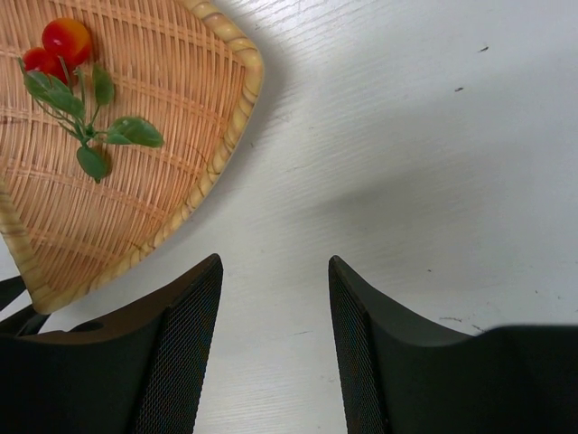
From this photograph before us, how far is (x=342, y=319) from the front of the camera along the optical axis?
0.107m

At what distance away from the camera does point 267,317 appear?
29.2 centimetres

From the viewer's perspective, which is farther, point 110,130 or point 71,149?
point 71,149

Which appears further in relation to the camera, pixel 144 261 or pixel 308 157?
pixel 144 261

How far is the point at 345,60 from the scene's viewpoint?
0.198 meters

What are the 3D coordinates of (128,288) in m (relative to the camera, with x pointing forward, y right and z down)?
(0.308, -0.141, 0.058)

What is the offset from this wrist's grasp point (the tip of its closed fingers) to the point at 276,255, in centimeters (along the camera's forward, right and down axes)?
(11.4, -0.3, 0.8)

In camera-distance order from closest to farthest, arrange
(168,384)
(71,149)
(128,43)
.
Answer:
(168,384), (128,43), (71,149)

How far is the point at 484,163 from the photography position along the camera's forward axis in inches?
8.17

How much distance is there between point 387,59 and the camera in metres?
0.194

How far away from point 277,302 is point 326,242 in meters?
0.069

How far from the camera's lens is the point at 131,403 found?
66 millimetres

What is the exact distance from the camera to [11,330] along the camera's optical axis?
0.760 ft

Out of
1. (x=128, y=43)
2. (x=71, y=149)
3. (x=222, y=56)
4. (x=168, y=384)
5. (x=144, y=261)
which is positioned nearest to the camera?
(x=168, y=384)

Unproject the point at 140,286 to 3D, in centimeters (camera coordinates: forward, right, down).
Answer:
(30.4, -12.9, 5.5)

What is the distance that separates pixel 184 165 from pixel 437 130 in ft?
0.507

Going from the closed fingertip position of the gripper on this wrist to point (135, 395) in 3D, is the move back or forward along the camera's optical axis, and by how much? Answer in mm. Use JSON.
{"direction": "back", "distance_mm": 83}

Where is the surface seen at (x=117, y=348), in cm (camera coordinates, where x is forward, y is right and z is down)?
(6.0, -2.9, 2.2)

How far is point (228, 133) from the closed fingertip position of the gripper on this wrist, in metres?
0.081

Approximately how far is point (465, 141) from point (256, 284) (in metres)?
0.177

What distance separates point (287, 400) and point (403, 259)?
185 mm

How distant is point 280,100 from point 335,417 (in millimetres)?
285

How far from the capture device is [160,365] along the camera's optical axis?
79 millimetres

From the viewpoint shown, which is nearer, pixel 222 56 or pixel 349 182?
pixel 222 56

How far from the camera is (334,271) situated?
12.7cm

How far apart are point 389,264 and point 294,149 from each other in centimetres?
10.4

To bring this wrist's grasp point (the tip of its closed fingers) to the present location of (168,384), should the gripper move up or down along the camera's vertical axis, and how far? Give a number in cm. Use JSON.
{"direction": "down", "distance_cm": 2.2}
